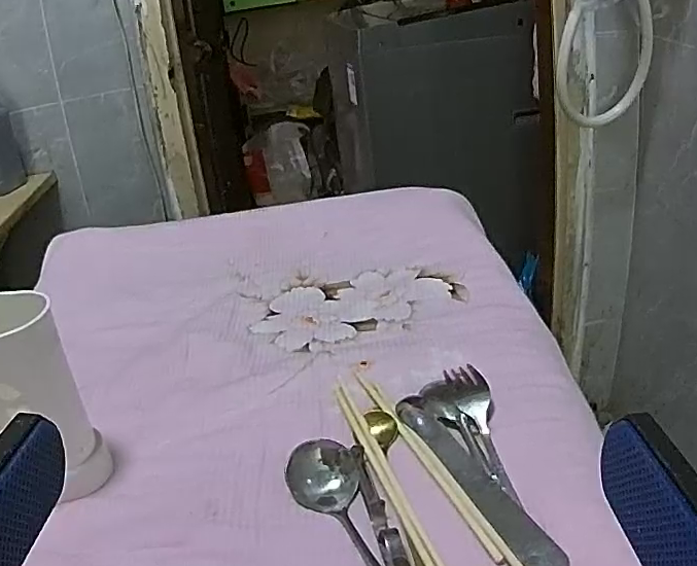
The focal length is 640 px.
Checking: how far is the spot at <614, 311> from my camera right now?
1: 63.2 cm
2: 125.5 cm
3: 249.2 cm
2
Kindly provide the distance between the spot at <243, 395> and the spot at <487, 291>.
1: 103.9 cm
2: 23.2 cm
3: 11.0 cm
4: 49.1 cm
2
what's the real distance the spot at <341, 518> to the spot at <176, 258>
1: 78.6 cm
2: 39.6 cm
2
Find the depth of the spot at <176, 258>.
1: 66.0 cm
2: 118.8 cm
1
distance camera the spot at <127, 113>
1: 156.9 cm
2: 100.2 cm
3: 245.9 cm
4: 63.9 cm
2
Depth of the spot at <546, 134> from the viewer?
1: 55.3 cm
2: 254.4 cm
3: 118.6 cm
3
